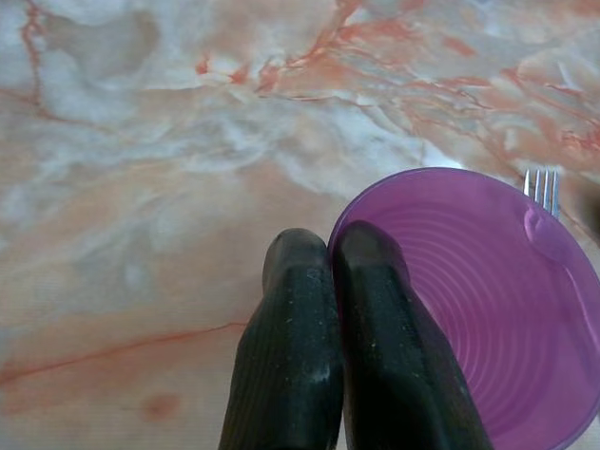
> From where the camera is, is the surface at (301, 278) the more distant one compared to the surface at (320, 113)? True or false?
False.
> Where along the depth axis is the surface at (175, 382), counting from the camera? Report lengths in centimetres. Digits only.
15.2
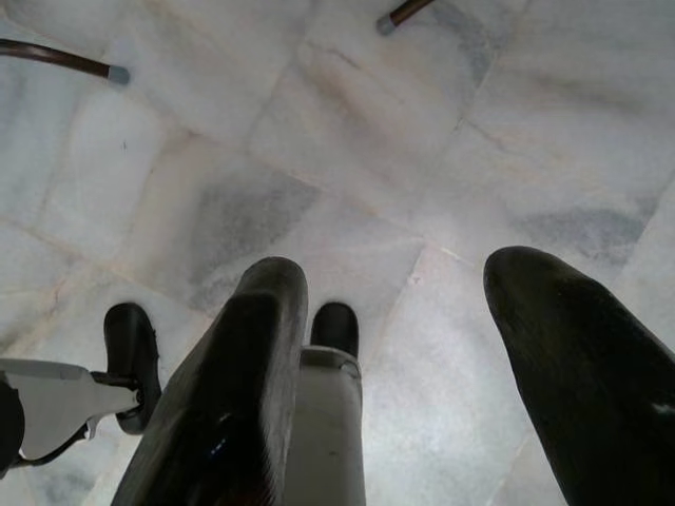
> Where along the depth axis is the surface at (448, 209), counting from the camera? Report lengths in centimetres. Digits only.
65.7
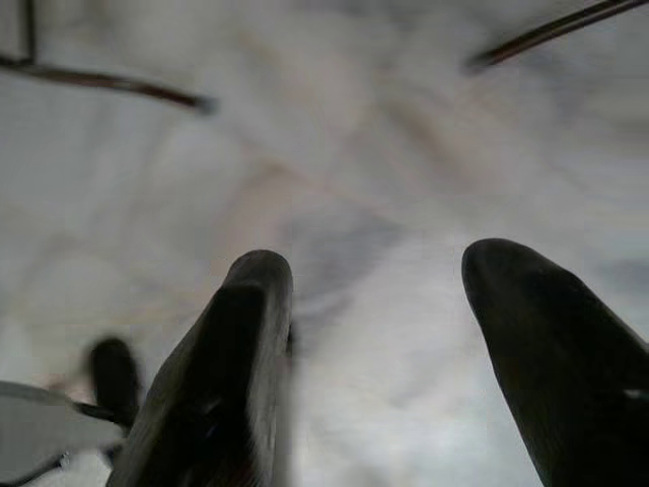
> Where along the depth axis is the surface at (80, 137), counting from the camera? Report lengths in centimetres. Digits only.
73.7
